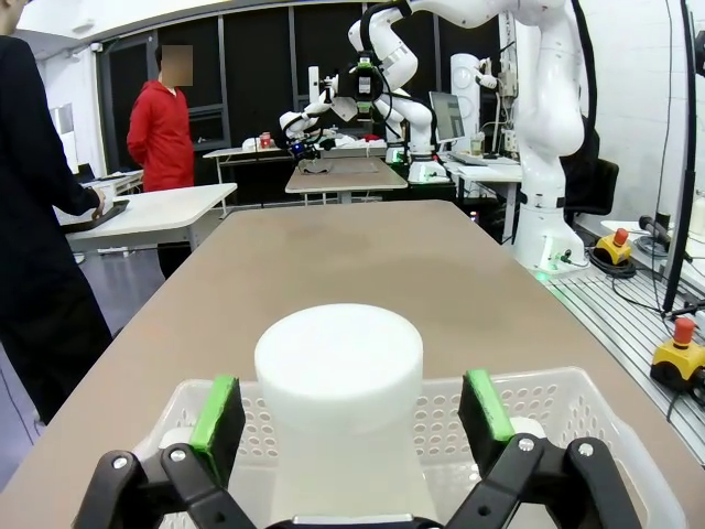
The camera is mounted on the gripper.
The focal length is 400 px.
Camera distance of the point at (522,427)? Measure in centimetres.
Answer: ~10.4 centimetres
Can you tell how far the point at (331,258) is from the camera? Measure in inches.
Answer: ~26.4 inches
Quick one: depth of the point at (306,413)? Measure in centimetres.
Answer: ~10.2 centimetres
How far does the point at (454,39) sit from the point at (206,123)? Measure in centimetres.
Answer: ~342.1 centimetres
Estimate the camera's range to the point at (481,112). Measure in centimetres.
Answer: ~481.6 centimetres
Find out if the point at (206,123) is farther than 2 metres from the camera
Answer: yes
